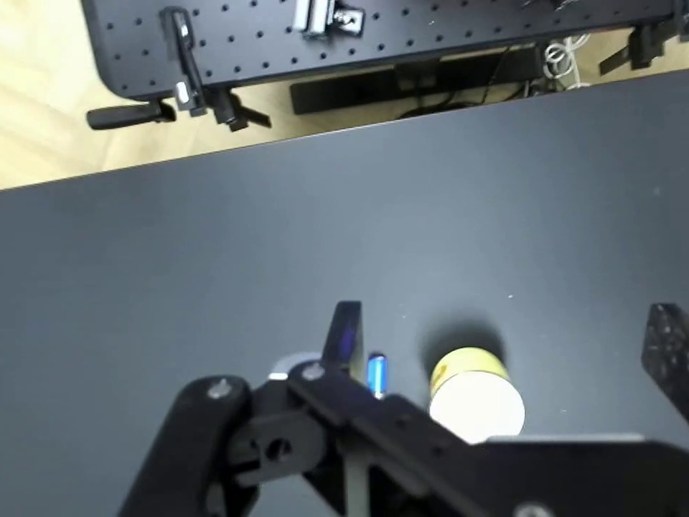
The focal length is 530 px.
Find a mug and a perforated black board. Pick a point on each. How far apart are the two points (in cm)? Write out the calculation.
Mug: at (474, 402), depth ≈ 51.9 cm
Perforated black board: at (413, 32), depth ≈ 53.7 cm
Difference across the image ≈ 37.7 cm
Depth difference = 53.7 − 51.9 = 1.8 cm
Total distance = √(difference across the image² + depth difference²) = √(37.7² + 1.8²) = 37.7 cm
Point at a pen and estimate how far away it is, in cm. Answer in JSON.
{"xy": [377, 374], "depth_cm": 59.4}
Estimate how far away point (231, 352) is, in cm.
60.5
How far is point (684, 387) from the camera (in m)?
0.14
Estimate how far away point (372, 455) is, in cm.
9.0
